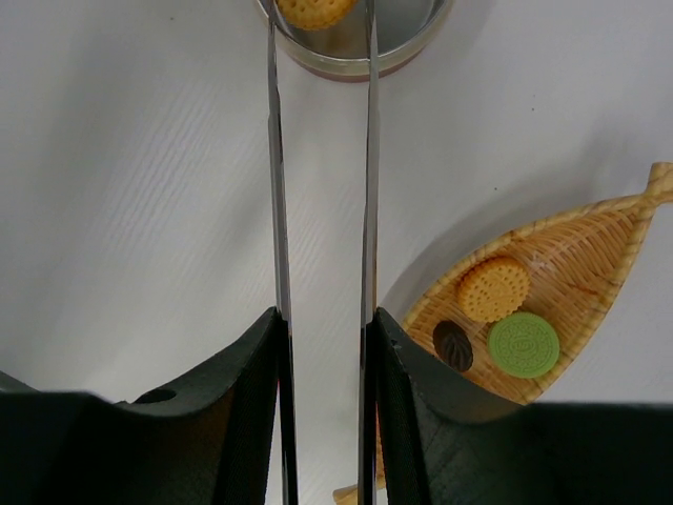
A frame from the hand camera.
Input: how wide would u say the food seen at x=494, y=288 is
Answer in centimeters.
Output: Approximately 4.7 centimeters.
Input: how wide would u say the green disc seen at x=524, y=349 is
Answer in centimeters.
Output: Approximately 4.3 centimeters.
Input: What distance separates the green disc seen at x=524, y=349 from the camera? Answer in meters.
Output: About 0.272 meters from the camera.
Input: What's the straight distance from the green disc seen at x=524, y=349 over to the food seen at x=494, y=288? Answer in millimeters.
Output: Approximately 49 millimeters.
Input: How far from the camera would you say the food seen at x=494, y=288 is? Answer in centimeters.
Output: It's about 26.1 centimeters away.
